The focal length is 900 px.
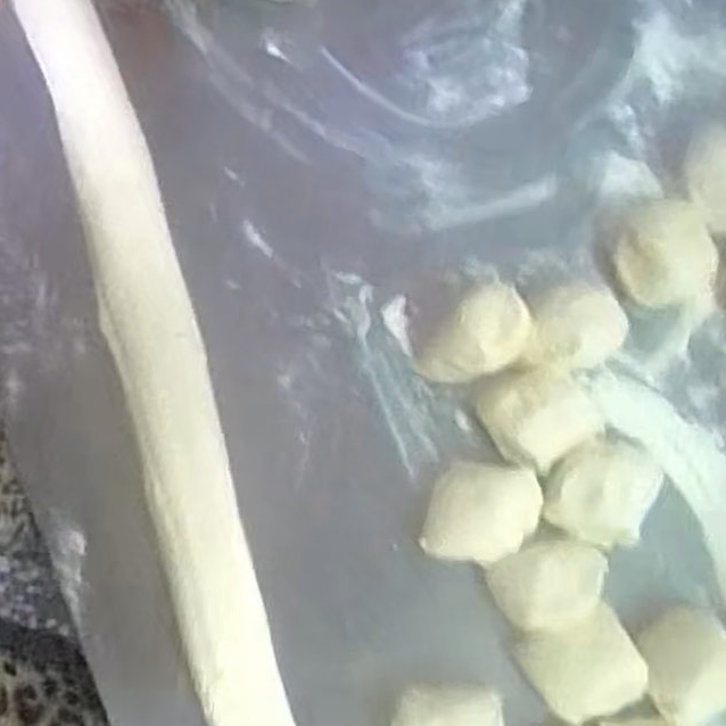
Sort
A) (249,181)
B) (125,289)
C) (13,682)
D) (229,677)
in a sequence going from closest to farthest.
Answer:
(229,677), (125,289), (249,181), (13,682)

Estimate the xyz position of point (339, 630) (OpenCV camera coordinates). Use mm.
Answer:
(-11, 130, 435)

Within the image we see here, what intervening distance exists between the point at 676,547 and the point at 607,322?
0.385 ft

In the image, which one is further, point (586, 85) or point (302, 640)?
point (586, 85)

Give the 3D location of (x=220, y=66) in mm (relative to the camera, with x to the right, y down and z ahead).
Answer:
(-79, -165, 516)

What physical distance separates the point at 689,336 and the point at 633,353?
1.22 inches

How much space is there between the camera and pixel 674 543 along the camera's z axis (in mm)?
439

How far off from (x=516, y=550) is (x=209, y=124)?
285 millimetres

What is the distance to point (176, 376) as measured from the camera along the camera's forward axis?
17.28 inches

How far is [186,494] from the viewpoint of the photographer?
42.3 centimetres

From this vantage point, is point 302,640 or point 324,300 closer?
point 302,640

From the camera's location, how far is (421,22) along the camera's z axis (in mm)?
516

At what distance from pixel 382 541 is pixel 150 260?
0.596 ft

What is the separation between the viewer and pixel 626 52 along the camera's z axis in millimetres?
512

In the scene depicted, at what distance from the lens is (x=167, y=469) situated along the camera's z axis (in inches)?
16.80

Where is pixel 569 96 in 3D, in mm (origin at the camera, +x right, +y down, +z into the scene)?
(115, -149, 506)

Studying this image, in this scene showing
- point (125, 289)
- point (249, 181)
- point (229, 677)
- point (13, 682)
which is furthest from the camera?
point (13, 682)

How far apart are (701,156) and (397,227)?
0.538 feet

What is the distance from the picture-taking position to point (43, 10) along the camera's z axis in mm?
485

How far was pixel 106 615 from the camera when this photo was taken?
0.46m

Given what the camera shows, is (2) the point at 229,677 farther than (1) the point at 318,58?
No

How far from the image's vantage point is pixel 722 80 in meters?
0.50

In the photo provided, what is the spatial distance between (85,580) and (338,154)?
26.1 cm
